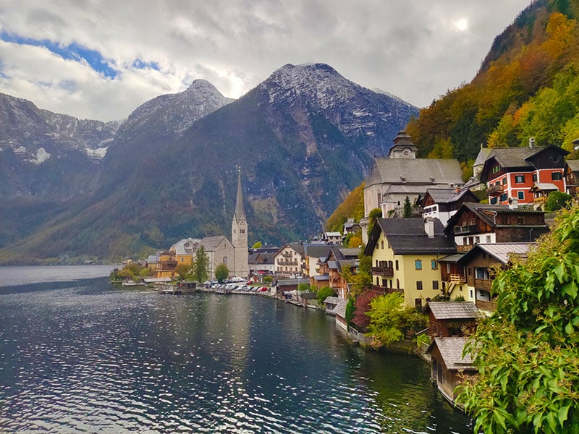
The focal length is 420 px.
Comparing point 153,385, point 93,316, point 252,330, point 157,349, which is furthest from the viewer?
point 93,316

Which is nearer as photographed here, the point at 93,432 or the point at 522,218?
the point at 93,432

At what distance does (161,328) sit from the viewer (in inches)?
2542

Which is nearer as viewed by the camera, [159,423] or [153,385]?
[159,423]

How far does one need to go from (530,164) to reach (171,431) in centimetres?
5476

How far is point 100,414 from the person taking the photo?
30.4m

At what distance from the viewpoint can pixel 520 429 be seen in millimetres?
9547

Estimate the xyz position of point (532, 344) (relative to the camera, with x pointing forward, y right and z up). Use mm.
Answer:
(9859, 5711, -3005)

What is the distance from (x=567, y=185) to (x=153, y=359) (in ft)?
180

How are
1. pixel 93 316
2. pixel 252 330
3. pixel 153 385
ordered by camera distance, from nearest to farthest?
pixel 153 385, pixel 252 330, pixel 93 316

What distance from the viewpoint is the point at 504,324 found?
1154 centimetres

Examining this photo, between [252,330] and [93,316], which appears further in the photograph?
[93,316]

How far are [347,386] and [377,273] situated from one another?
1952cm

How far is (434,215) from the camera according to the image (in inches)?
2181

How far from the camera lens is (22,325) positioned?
68.8 meters

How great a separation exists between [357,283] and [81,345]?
37.1 metres

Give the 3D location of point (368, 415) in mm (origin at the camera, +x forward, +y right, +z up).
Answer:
(28641, 5365, -13574)

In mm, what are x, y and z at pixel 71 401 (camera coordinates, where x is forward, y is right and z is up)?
(33375, -17374, -14666)

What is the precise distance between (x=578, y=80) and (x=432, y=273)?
51.6 meters

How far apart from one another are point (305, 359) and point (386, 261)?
15.4 m

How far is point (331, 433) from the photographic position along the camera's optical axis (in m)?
26.2

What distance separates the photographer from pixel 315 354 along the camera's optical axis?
4534 centimetres

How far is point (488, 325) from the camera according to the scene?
39.1 feet
